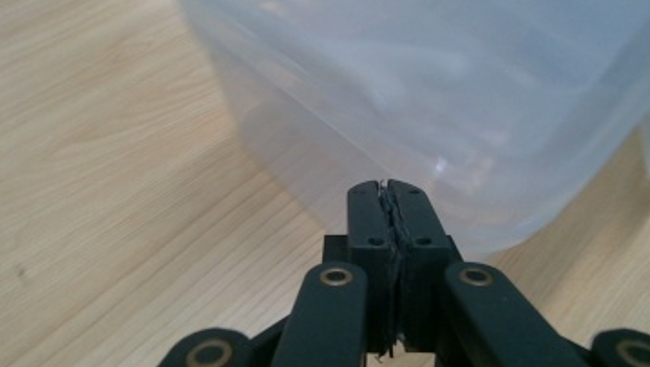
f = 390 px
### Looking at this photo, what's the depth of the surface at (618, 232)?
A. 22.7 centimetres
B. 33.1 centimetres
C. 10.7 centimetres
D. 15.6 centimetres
A. 22.7 centimetres

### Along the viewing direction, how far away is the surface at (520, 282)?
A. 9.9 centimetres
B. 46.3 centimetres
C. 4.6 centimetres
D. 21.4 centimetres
D. 21.4 centimetres

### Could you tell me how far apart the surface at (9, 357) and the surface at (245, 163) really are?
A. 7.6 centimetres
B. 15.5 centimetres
B. 15.5 centimetres

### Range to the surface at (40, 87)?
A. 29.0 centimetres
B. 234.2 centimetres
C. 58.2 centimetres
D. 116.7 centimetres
A. 29.0 centimetres

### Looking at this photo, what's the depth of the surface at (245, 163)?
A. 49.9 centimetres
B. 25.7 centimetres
B. 25.7 centimetres

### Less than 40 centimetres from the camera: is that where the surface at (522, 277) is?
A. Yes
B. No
A. Yes

